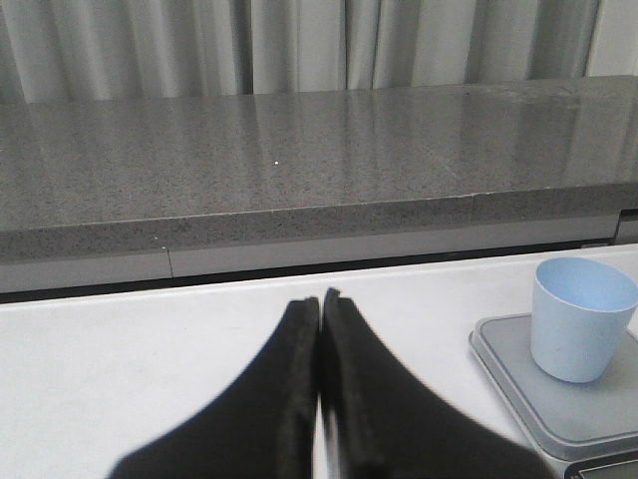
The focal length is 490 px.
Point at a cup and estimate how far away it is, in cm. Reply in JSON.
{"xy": [565, 333], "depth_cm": 37.2}
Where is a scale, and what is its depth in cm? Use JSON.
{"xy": [581, 426], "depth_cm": 36.4}
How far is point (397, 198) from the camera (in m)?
0.586
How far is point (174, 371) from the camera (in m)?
0.467
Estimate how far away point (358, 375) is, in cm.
8.2
